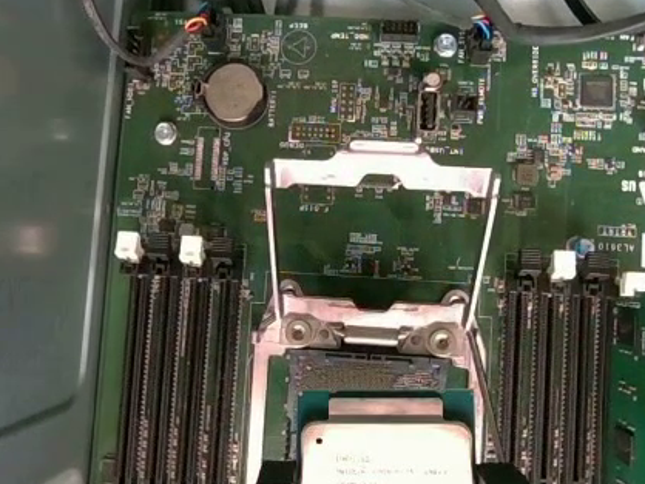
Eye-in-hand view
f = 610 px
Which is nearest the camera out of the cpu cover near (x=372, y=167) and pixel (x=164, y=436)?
Looks like the cpu cover near (x=372, y=167).
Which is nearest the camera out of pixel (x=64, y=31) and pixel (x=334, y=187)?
Looks like pixel (x=64, y=31).
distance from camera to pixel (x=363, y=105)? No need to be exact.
Roughly 0.21 m from the viewpoint.
